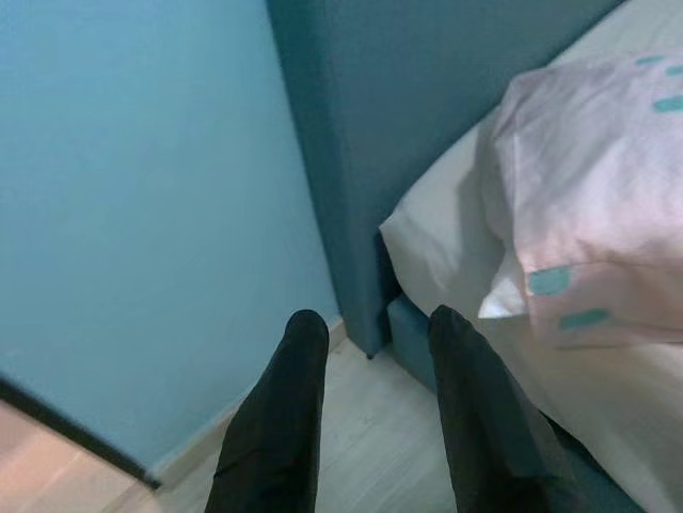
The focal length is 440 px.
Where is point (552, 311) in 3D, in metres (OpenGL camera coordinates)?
(0.173, -0.046, -0.358)

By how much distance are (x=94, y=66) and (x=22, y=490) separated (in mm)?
807

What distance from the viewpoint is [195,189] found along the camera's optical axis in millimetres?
510

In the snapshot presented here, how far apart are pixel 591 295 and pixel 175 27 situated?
438 mm

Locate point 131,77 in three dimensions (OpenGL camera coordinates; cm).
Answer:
(-19.9, 16.8, -40.9)

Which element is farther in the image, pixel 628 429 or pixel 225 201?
pixel 225 201

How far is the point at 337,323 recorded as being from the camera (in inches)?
33.32

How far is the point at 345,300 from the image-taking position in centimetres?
77.9

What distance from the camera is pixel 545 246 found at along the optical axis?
329 mm

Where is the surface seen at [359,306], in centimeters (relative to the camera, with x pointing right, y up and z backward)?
(2.7, -8.6, -74.4)

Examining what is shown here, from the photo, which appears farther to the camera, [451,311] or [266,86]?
[266,86]

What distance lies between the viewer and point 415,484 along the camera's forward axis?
693mm

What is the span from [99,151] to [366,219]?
12.86 inches

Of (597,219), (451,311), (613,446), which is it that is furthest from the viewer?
(613,446)

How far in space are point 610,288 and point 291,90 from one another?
0.38 meters

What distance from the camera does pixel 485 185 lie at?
0.46 meters

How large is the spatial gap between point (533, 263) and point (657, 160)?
116 millimetres

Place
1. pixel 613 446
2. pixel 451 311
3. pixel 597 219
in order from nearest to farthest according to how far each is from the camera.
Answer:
pixel 451 311, pixel 597 219, pixel 613 446

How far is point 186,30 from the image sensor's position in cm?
41.8

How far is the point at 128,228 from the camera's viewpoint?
1.575 feet

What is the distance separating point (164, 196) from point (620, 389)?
501mm

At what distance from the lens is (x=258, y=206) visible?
583mm

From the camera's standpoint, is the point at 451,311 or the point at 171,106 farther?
the point at 171,106
